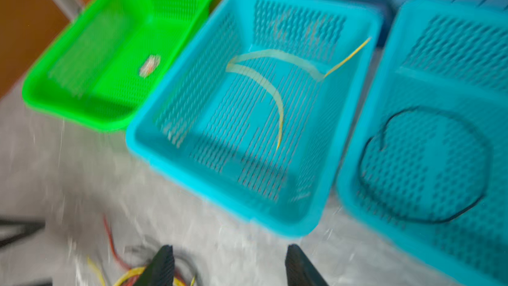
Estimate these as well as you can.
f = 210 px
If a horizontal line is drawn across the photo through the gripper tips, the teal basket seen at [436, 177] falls above it.
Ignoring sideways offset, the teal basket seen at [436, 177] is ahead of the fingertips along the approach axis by 187 millimeters.
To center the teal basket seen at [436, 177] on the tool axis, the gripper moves 297 millimeters right and 94 millimeters down.
